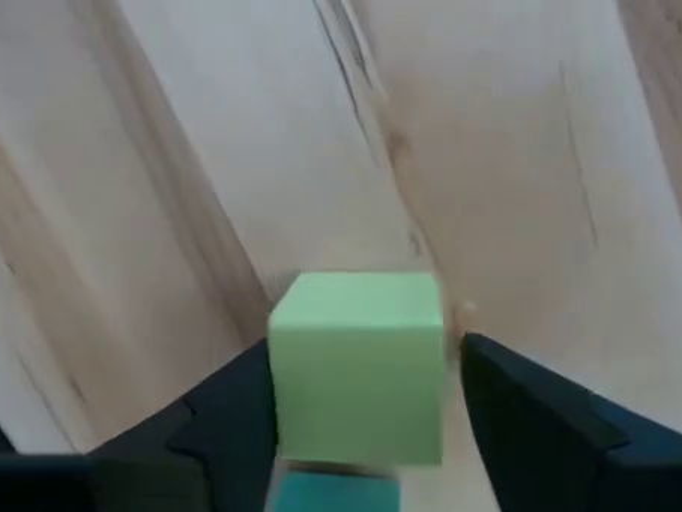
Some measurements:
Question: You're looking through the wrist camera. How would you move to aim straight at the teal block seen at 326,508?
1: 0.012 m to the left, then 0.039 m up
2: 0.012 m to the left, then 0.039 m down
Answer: 2

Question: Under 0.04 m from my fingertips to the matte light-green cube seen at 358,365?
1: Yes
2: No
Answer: 1

